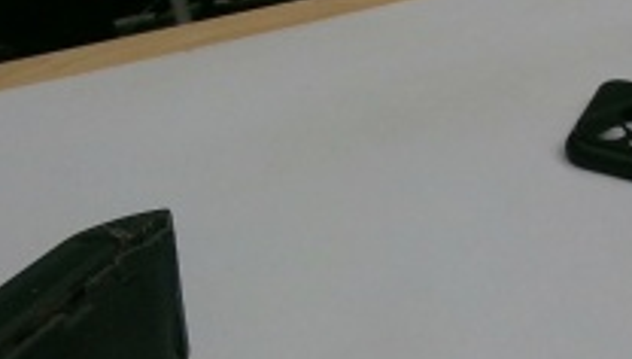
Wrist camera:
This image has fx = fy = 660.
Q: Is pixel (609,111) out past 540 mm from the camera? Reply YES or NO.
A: NO
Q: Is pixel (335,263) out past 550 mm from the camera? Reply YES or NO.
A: NO
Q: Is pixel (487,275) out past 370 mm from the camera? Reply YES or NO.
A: NO
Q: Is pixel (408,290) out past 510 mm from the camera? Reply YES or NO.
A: NO
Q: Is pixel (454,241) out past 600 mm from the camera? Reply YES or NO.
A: NO
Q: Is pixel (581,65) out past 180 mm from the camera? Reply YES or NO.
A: YES
